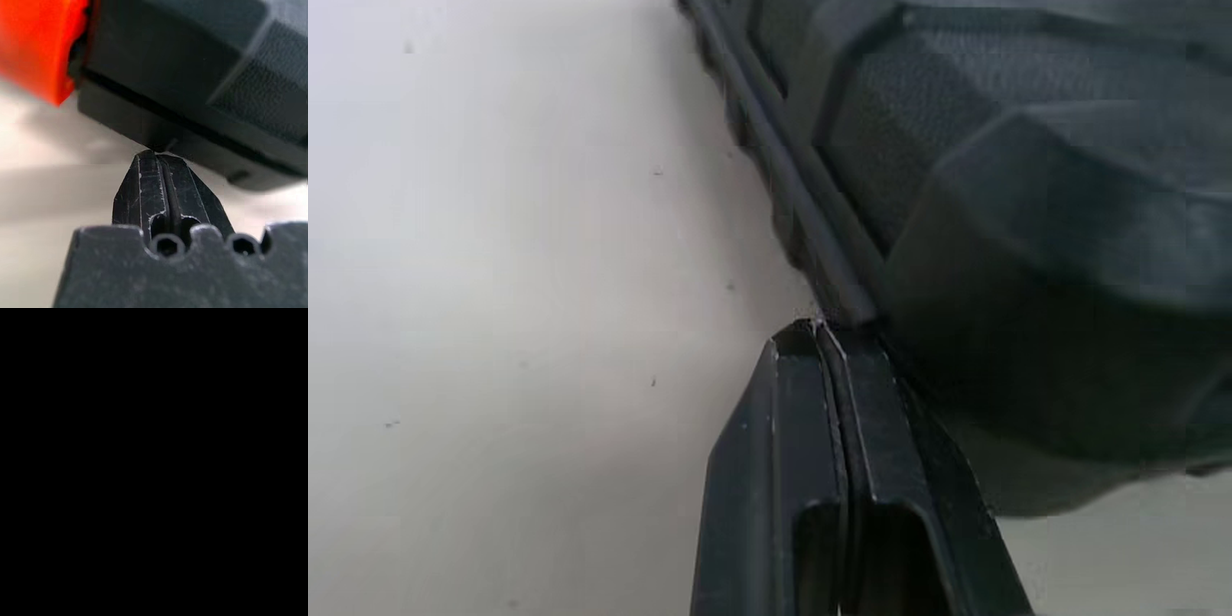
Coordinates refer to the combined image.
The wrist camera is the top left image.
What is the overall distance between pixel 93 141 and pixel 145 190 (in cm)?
4.1

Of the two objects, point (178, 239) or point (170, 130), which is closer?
point (178, 239)

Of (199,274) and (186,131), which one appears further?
(186,131)

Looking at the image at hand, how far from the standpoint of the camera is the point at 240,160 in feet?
0.26

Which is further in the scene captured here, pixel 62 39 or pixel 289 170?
pixel 289 170

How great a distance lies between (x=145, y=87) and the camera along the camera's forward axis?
6.6cm

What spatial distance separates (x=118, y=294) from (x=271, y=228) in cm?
3.5

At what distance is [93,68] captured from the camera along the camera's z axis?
0.07m

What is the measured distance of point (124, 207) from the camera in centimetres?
6.6

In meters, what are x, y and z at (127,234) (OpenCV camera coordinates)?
(-0.006, 0.017, 0.053)

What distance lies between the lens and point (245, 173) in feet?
0.28

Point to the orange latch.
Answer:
(19, 48)

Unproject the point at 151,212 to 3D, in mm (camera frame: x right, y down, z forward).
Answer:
(-1, 14, 61)

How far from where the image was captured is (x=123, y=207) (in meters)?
0.07

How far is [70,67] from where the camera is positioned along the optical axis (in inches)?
2.60

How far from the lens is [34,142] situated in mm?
93

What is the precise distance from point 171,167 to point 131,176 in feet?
0.04
